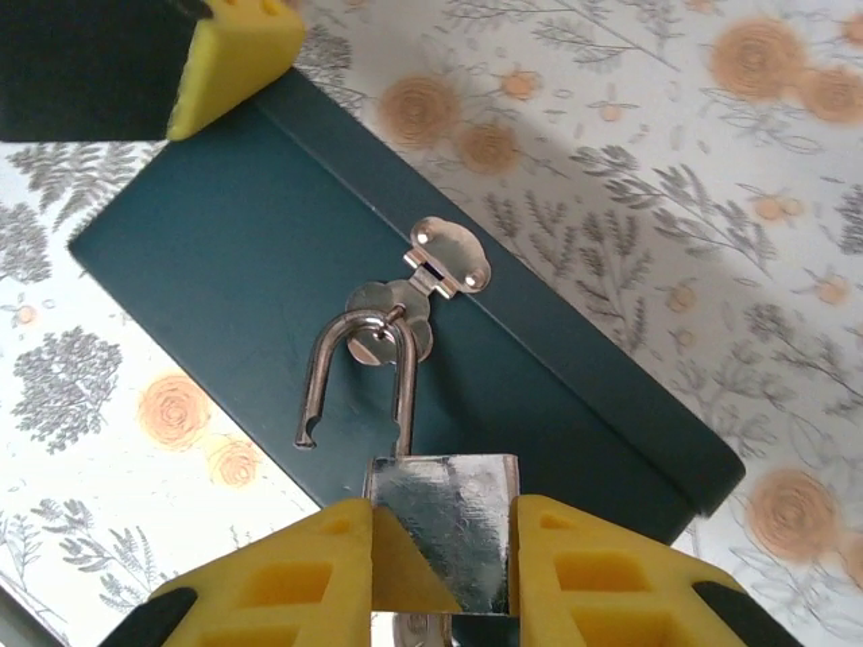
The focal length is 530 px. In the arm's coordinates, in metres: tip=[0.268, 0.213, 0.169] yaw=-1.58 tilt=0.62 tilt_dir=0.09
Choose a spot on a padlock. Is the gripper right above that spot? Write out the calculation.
Padlock: at (442, 506)
Spot straight below the gripper: (442, 523)
Error right in the image ≈ 0.000 m
Error up in the image ≈ 0.003 m
Image right, in the arm's axes = (cos(yaw), sin(yaw)) = (cos(-1.58), sin(-1.58)) = (-0.009, -1.000)
Image up, in the arm's axes = (-sin(yaw), cos(yaw)) = (1.000, -0.009)
Move = error right * image right + error up * image up = 0.000 * (-0.009, -1.000) + 0.003 * (1.000, -0.009) = (0.003, 0.000) m
Goal = tip + move = (0.268, 0.213) + (0.003, 0.000) = (0.271, 0.213) m
Length of the move = sqrt(0.003^2 + 0.000^2) = 0.003 m
Lined up (within 0.02 m)? 0.003 < 0.02, so yes
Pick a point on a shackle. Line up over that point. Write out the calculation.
Shackle: at (353, 371)
Spot straight below the gripper: (442, 523)
Error right in the image ≈ -0.022 m
Error up in the image ≈ 0.030 m
Image right, in the arm's axes = (cos(yaw), sin(yaw)) = (cos(-1.58), sin(-1.58)) = (-0.009, -1.000)
Image up, in the arm's axes = (-sin(yaw), cos(yaw)) = (1.000, -0.009)
Move = error right * image right + error up * image up = -0.022 * (-0.009, -1.000) + 0.030 * (1.000, -0.009) = (0.030, 0.022) m
Goal = tip + move = (0.268, 0.213) + (0.030, 0.022) = (0.298, 0.235) m
Length of the move = sqrt(0.030^2 + 0.022^2) = 0.037 m
Lined up already (within 0.02 m)? 0.037 >= 0.02, so no
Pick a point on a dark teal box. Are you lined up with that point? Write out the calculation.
Dark teal box: at (229, 256)
Spot straight below the gripper: (442, 523)
Error right in the image ≈ -0.056 m
Error up in the image ≈ 0.060 m
Image right, in the arm's axes = (cos(yaw), sin(yaw)) = (cos(-1.58), sin(-1.58)) = (-0.009, -1.000)
Image up, in the arm's axes = (-sin(yaw), cos(yaw)) = (1.000, -0.009)
Move = error right * image right + error up * image up = -0.056 * (-0.009, -1.000) + 0.060 * (1.000, -0.009) = (0.061, 0.055) m
Goal = tip + move = (0.268, 0.213) + (0.061, 0.055) = (0.329, 0.268) m
Length of the move = sqrt(0.061^2 + 0.055^2) = 0.082 m
Lined up (within 0.02 m)? 0.082 >= 0.02, so no
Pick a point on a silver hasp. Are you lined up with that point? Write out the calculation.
Silver hasp: at (449, 256)
Spot straight below the gripper: (442, 523)
Error right in the image ≈ 0.000 m
Error up in the image ≈ 0.056 m
Image right, in the arm's axes = (cos(yaw), sin(yaw)) = (cos(-1.58), sin(-1.58)) = (-0.009, -1.000)
Image up, in the arm's axes = (-sin(yaw), cos(yaw)) = (1.000, -0.009)
Move = error right * image right + error up * image up = 0.000 * (-0.009, -1.000) + 0.056 * (1.000, -0.009) = (0.056, -0.001) m
Goal = tip + move = (0.268, 0.213) + (0.056, -0.001) = (0.324, 0.212) m
Length of the move = sqrt(0.056^2 + (-0.001)^2) = 0.056 m
Lined up (within 0.02 m)? 0.056 >= 0.02, so no
